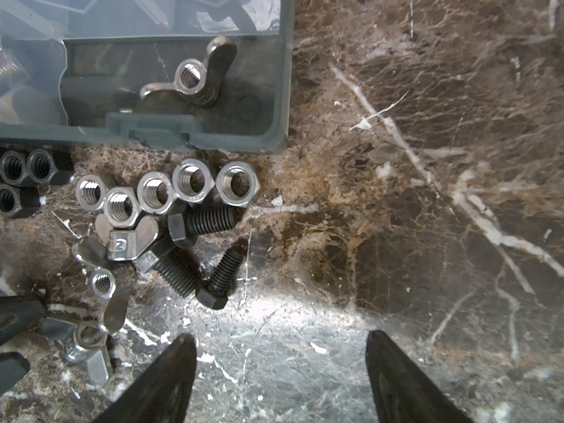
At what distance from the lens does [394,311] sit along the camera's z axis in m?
0.14

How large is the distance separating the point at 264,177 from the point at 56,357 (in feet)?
0.64

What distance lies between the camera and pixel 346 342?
0.14 m

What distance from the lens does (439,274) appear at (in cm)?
13.1

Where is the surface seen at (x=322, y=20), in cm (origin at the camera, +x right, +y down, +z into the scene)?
(2.2, -9.9, 13.0)

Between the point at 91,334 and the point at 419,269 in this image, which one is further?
the point at 91,334

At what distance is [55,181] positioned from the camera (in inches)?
6.04

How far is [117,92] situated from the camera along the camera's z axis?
0.491 feet

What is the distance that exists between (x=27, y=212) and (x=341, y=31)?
227 millimetres

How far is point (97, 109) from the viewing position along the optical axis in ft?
0.50

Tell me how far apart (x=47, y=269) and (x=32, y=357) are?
0.07m

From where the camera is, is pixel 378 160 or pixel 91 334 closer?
pixel 378 160

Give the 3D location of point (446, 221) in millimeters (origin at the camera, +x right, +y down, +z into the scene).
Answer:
(89, 5, 128)

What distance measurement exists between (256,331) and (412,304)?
0.306ft

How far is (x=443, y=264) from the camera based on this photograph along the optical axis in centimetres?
13.0

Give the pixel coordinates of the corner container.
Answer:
(282, 73)

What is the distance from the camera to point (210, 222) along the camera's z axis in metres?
0.13
